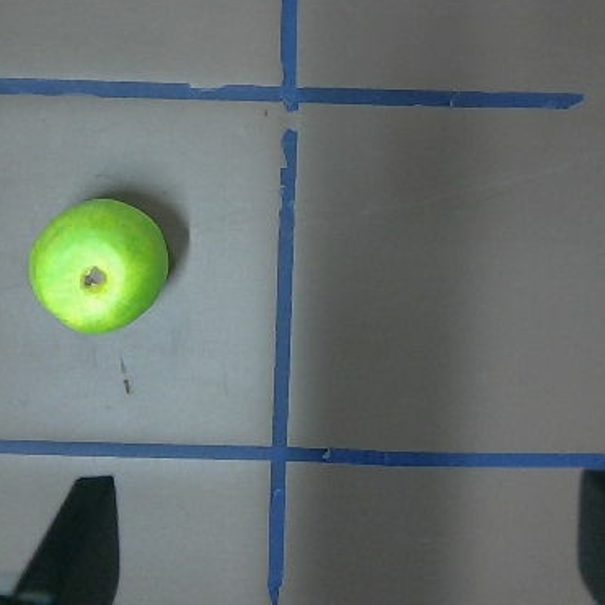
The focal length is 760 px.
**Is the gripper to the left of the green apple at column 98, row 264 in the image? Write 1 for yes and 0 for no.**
0

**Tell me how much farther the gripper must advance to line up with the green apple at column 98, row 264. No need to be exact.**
Looks like 26 cm.

